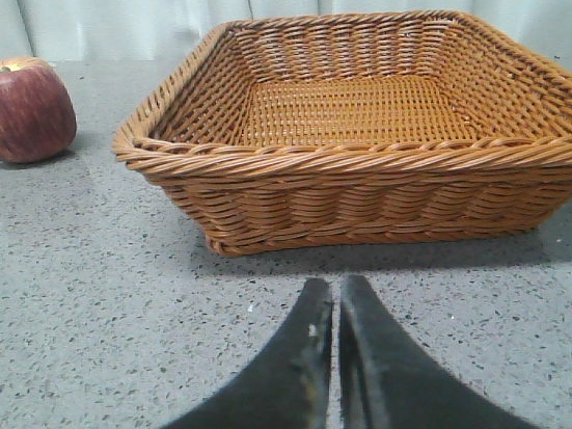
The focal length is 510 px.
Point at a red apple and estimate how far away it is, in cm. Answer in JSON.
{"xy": [33, 108], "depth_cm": 34.3}
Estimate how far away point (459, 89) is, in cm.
42.4
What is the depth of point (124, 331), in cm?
21.5
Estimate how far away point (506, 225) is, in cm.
25.9
